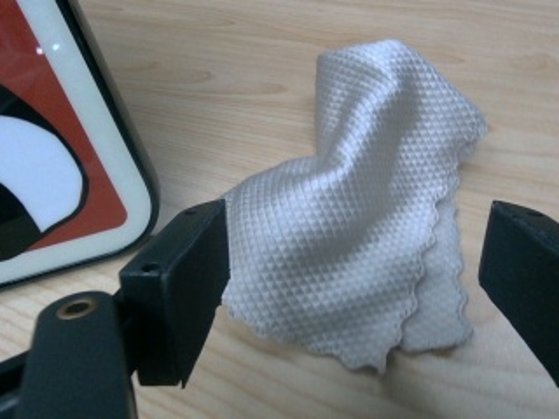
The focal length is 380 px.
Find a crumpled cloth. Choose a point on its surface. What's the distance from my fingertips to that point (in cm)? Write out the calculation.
Where the fingertips would meet: pixel (347, 231), depth: about 11.2 cm
Crumpled cloth: pixel (358, 210), depth: about 14.3 cm
Ahead = object depth - fingertip depth = 14.3 - 11.2 = 3.1 cm
Right of the fingertips: about 0.7 cm
Down from the fingertips: about -0.6 cm
Total distance = sqrt(ahead^2 + right^2 + down^2) = sqrt(3.1^2 + 0.7^2 + (-0.6)^2) = 3.2 cm
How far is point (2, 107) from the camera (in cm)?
12.3
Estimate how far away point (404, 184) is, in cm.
16.1
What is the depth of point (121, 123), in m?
0.14
